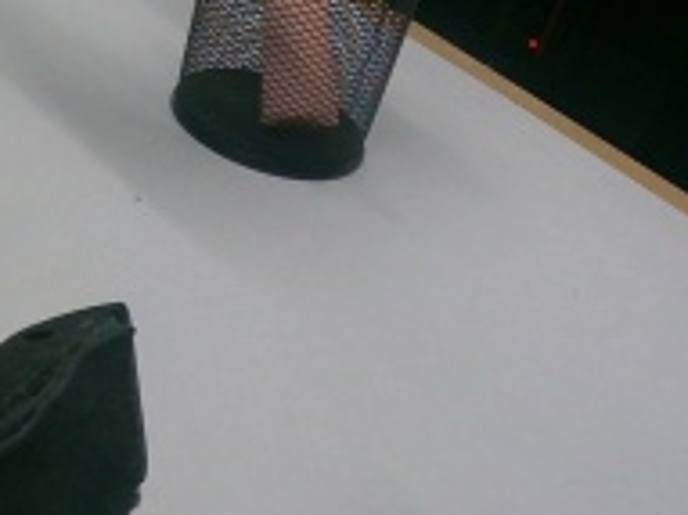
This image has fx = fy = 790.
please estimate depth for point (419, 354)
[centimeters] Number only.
24.9
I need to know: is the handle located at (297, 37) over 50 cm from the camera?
no
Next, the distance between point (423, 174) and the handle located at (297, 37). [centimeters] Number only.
9.8
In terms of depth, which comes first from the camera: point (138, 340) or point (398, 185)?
point (138, 340)
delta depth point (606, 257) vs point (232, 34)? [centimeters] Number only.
5.8
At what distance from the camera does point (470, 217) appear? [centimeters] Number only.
33.8
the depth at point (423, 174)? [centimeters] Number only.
35.8
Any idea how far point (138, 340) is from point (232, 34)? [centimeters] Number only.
12.9
